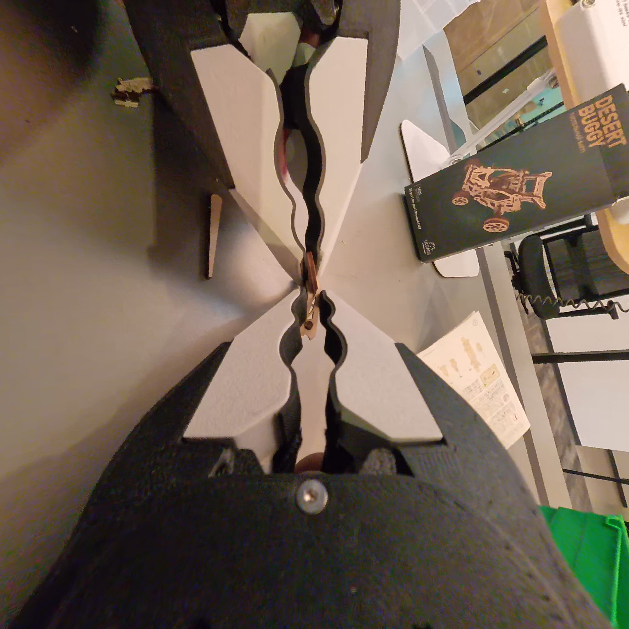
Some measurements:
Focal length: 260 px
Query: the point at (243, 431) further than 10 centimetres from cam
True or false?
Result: false
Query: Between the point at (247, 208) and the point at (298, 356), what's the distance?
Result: 10.1 centimetres
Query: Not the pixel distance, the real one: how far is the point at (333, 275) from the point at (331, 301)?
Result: 10.6 centimetres
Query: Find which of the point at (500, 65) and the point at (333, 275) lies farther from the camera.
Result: the point at (500, 65)
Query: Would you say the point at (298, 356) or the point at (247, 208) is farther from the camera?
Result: the point at (298, 356)
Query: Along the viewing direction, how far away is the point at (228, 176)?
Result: 10.5 centimetres
